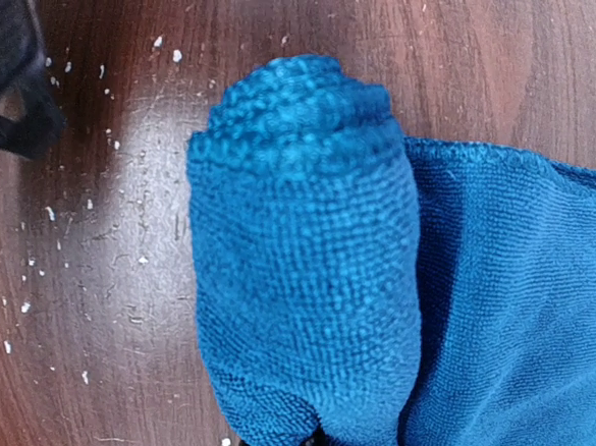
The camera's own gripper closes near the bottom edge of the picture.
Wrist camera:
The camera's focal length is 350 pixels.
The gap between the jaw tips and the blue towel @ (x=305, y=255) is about 2.6 in.
